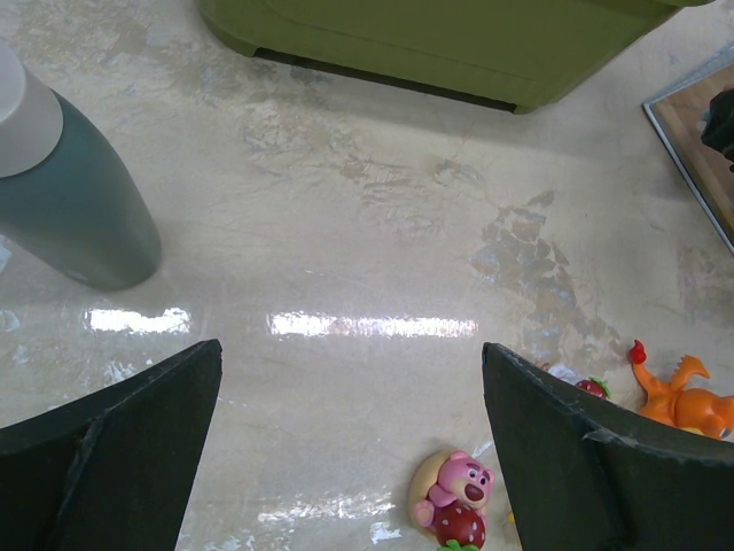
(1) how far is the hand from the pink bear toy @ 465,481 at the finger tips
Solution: Looks like 7.5 in.
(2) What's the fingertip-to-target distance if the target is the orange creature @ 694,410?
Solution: The fingertips are 13.2 in from the orange creature @ 694,410.
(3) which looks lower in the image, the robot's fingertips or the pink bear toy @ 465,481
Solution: The pink bear toy @ 465,481 is lower in the image.
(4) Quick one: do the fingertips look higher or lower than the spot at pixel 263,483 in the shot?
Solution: The fingertips are higher in the shot.
